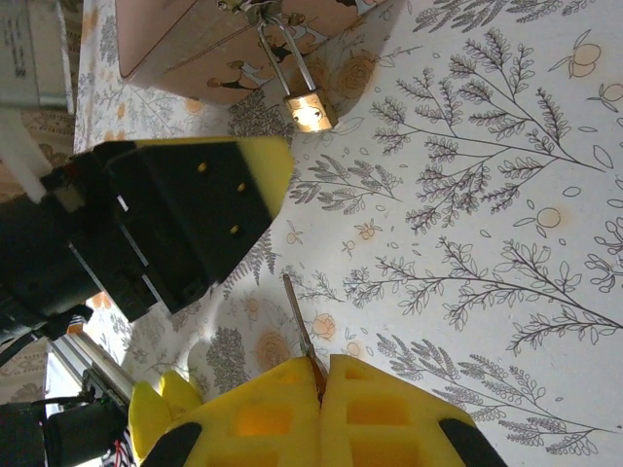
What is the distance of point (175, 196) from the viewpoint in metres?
0.137

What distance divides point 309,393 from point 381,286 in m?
0.156

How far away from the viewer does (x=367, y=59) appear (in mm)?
231

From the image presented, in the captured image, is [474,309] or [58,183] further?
[474,309]

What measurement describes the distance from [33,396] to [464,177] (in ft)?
2.689

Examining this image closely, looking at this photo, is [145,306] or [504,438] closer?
[145,306]

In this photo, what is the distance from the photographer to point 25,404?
16.14 inches

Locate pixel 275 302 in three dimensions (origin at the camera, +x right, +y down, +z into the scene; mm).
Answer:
(-28, 51, 281)

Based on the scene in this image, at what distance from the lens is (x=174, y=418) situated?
0.317 meters

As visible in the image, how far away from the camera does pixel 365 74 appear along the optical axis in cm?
23.2

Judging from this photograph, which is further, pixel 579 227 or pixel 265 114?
pixel 265 114

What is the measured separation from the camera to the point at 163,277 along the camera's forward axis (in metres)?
0.144

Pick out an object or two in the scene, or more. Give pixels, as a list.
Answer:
- key [300,326]

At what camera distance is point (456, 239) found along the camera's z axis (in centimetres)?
19.4

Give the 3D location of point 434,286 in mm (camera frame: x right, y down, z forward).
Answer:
(64, 28, 201)

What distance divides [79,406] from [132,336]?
11.1 cm

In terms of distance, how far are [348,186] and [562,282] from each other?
12.5 cm

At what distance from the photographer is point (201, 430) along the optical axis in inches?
2.38
